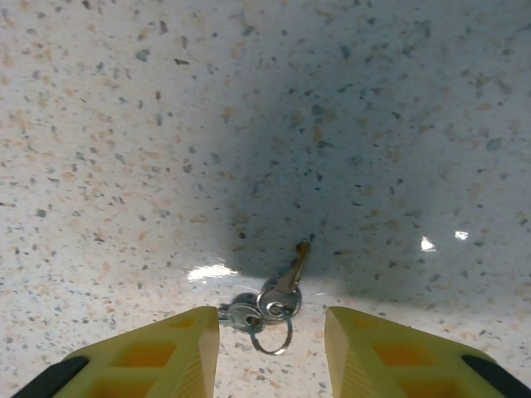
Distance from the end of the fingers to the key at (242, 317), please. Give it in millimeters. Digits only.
23
